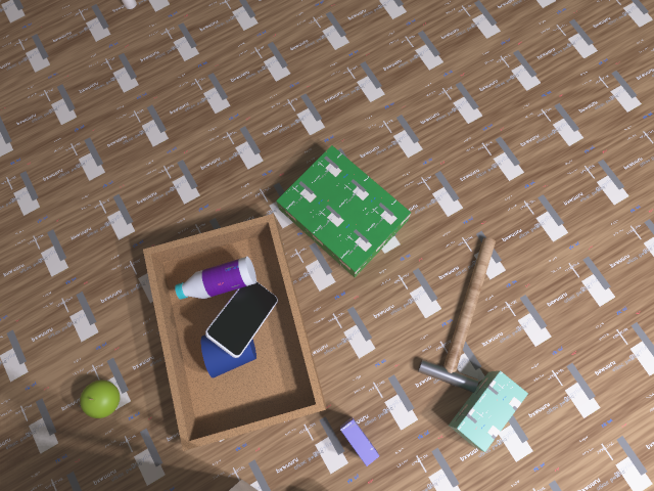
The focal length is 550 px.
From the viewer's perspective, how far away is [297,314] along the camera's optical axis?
1018 millimetres

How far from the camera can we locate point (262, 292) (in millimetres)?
1068

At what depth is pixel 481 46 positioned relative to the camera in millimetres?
1232

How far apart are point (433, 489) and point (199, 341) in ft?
1.711

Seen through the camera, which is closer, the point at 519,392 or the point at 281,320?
the point at 519,392

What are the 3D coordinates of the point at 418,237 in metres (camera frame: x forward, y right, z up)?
(1.125, 0.188, 0.016)

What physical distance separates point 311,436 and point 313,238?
0.381 metres

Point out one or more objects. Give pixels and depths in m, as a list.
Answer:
- hammer [462, 327]: 1.051 m
- bottle [218, 279]: 1.021 m
- phone [241, 318]: 1.017 m
- box [487, 409]: 0.960 m

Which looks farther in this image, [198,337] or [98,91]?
[98,91]

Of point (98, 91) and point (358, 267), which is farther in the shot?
point (98, 91)

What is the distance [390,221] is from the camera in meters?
1.075

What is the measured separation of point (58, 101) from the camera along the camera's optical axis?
4.034ft

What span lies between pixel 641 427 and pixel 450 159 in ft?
2.067

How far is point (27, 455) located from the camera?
1.041 metres

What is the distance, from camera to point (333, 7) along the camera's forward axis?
126.9 cm

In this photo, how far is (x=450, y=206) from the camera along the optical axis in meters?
1.140

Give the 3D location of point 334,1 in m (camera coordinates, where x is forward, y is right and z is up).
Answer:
(1.273, 0.018, 0.566)

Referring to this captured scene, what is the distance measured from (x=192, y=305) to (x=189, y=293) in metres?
0.071
